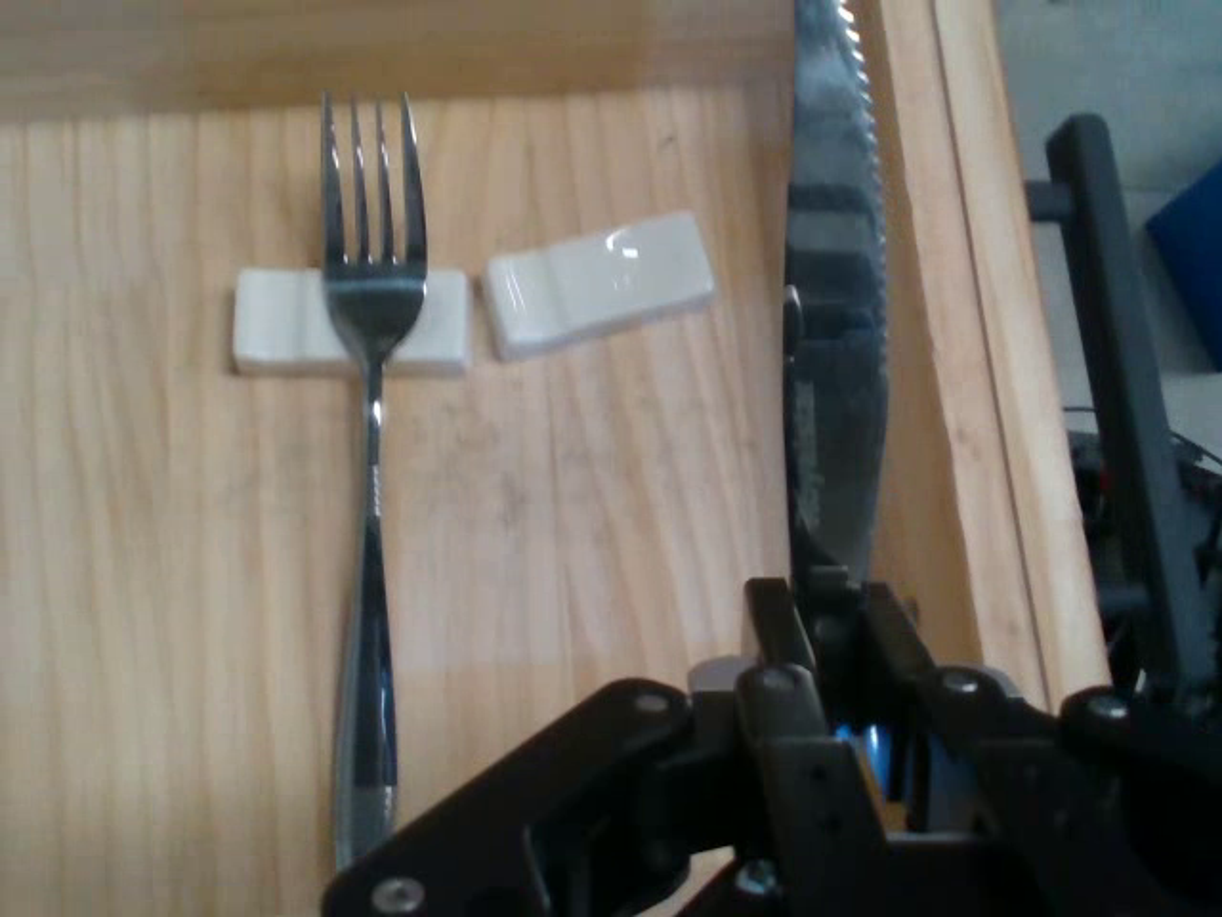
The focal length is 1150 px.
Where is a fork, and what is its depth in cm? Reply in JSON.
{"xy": [375, 295], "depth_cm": 36.7}
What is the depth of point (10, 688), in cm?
36.0
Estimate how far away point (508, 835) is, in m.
0.110
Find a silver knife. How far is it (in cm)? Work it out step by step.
Position in the image: (833, 228)
Edge pixels: (785, 297), (884, 297)
Size in the image = 884 − 785 = 99 px
Real size ≈ 1.4 cm
Distance = focal length × real size ÷ size in the image = 1150 × 1.4 ÷ 99 = 16.3 cm
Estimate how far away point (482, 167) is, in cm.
40.3
